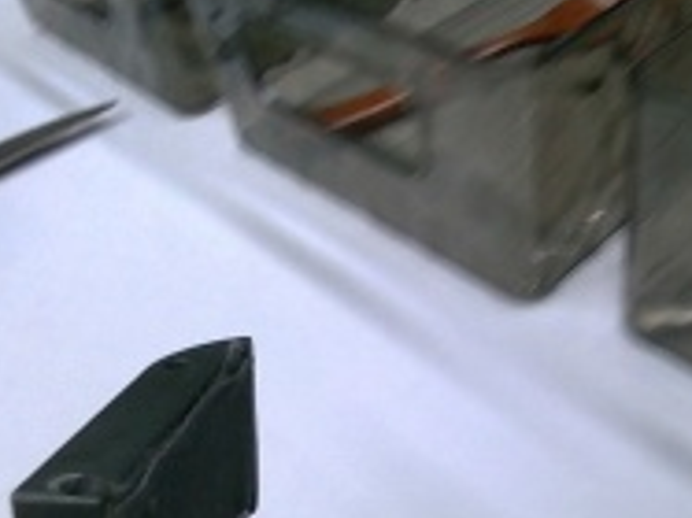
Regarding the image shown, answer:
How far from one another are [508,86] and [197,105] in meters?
0.190

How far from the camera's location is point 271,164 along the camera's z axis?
0.309 meters

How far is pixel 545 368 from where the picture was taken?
0.688 ft

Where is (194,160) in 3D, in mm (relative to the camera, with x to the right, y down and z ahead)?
(-56, -37, 321)

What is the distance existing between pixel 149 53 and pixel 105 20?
32mm

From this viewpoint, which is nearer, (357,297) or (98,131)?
(357,297)

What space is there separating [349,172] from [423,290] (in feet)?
0.157

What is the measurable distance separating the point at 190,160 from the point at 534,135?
6.53 inches

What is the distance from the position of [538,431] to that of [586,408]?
0.046 ft

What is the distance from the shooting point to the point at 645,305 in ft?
0.660

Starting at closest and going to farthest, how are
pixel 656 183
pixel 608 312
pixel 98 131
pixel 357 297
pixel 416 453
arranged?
pixel 656 183, pixel 416 453, pixel 608 312, pixel 357 297, pixel 98 131

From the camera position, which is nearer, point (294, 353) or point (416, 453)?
point (416, 453)

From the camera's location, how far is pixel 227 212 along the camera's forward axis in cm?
29.2

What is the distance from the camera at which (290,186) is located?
0.971 ft

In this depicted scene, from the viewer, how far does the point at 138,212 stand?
0.303 m

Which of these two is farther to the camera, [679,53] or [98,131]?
[98,131]

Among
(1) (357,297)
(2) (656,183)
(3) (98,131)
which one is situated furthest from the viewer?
(3) (98,131)

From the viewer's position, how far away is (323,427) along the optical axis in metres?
0.211

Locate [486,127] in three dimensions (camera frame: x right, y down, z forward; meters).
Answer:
(0.035, -0.032, 0.196)

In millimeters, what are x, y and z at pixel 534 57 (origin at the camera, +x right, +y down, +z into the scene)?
(43, -45, 180)

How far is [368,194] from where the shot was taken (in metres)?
0.261

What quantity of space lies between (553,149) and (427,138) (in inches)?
1.37

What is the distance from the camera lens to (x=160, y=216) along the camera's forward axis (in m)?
0.299
